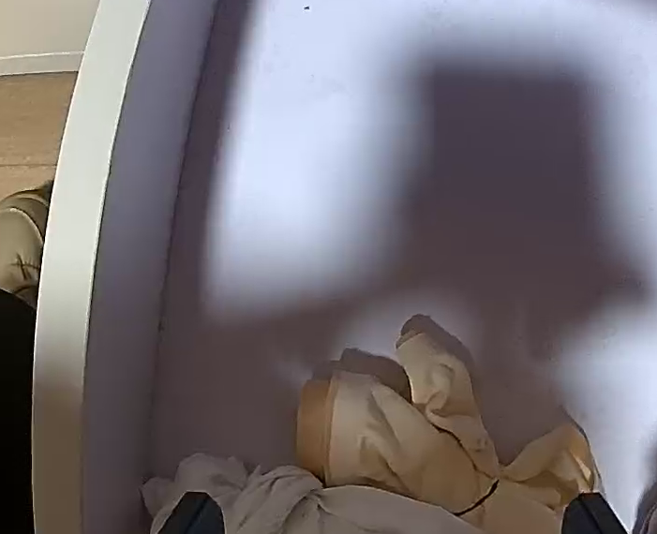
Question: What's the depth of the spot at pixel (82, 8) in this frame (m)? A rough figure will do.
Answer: 0.22

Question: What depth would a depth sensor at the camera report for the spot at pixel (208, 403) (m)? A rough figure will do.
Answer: 0.20

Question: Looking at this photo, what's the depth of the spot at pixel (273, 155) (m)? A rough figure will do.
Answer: 0.21

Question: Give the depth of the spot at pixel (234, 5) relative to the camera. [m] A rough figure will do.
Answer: 0.21

